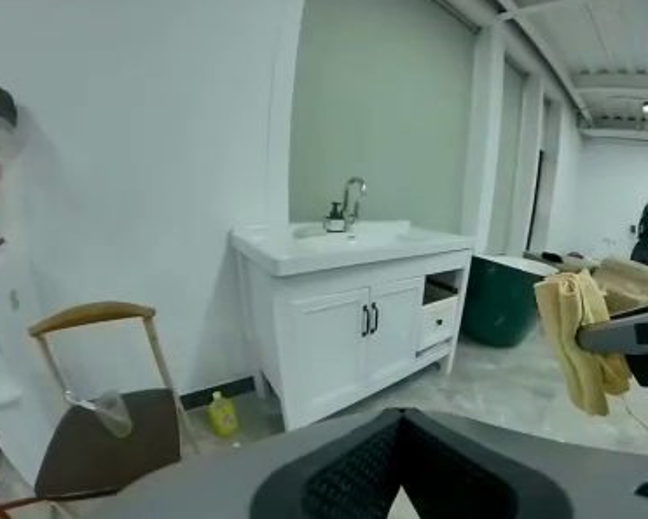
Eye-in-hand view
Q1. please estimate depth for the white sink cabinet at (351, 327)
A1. 912 millimetres

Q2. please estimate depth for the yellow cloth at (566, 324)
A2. 173 millimetres

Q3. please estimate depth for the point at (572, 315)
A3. 167 millimetres

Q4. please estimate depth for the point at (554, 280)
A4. 190 millimetres

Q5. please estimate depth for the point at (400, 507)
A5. 671 millimetres

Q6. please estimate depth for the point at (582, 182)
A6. 3132 millimetres

